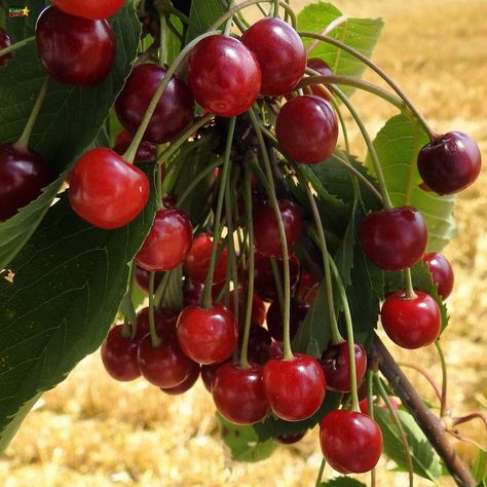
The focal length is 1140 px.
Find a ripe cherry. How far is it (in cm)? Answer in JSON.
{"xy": [223, 75], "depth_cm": 28.4}
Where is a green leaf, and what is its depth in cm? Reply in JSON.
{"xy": [409, 179], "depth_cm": 41.5}
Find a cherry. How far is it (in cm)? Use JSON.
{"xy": [166, 105], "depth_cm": 30.1}
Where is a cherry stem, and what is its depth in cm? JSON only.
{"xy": [281, 233], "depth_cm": 33.2}
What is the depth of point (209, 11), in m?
0.328
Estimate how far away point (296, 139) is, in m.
0.323
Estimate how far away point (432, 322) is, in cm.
36.0
